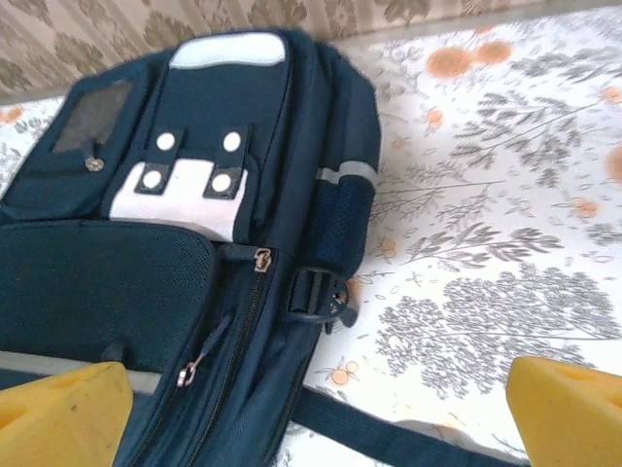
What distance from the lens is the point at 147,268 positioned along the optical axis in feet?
0.785

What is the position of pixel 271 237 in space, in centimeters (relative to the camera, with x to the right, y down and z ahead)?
(-2.7, 0.3, 23.9)

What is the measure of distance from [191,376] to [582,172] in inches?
12.16

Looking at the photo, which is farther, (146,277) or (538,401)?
(146,277)

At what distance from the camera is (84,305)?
0.784 ft

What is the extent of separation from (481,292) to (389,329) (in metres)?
0.071

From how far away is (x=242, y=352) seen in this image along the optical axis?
210 millimetres

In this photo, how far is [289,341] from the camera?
22.3 centimetres

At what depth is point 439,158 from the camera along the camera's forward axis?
325 mm

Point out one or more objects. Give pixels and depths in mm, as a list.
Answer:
- buckle (316, 292): 219 mm

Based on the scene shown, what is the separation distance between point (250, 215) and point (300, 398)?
0.135m

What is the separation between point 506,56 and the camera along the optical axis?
34.9cm

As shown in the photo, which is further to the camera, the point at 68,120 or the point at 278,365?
the point at 68,120

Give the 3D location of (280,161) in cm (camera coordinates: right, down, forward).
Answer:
(-2.4, -5.0, 26.7)

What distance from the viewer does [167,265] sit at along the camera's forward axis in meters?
0.238

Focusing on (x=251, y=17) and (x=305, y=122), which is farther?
(x=251, y=17)

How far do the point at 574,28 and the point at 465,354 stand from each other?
313 mm

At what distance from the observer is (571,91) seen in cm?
31.8
